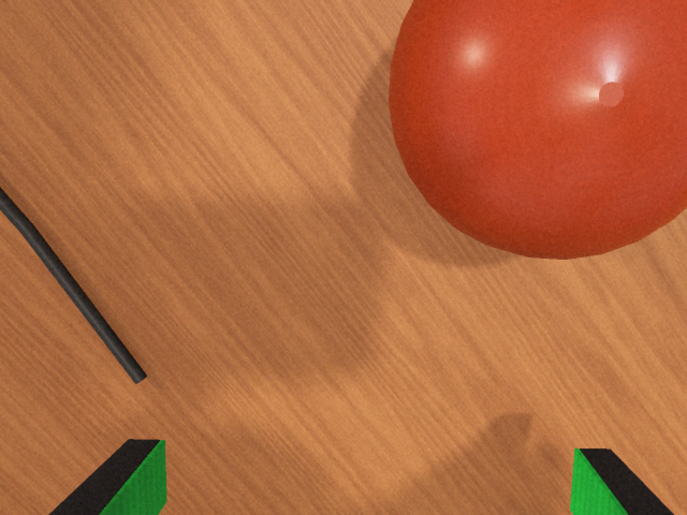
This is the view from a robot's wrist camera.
Has the ball at <569, 114> got more than 5 centimeters of space between it and the camera?
Answer:
Yes.
How far into the scene is point <224, 264>, counting from the camera? Tell me briefly.
Answer:
Around 14.0 centimeters.
I'd like the distance from the camera to point <233, 223>. Tell me briefly.
Answer:
Estimated at 13.7 centimeters.
